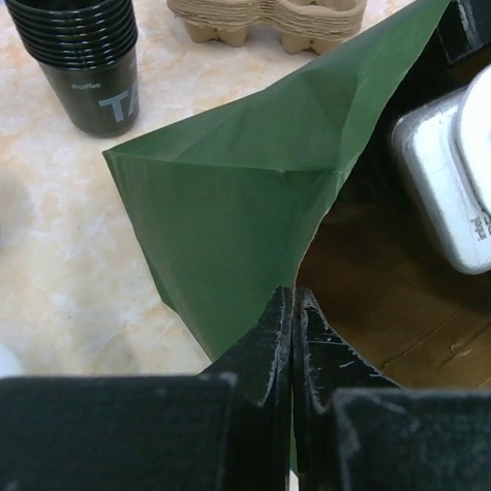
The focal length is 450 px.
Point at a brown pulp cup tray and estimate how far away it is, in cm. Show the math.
Location: (317, 20)
Endpoints: (185, 24), (361, 24)
Size in the image = 361 - 185 = 176 px
Real size ≈ 18.9 cm
Depth = focal length × real size / size in the image = 450 × 18.9 / 176 = 48.3 cm
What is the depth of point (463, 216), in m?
0.10
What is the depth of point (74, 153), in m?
0.41
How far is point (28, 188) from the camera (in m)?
0.39
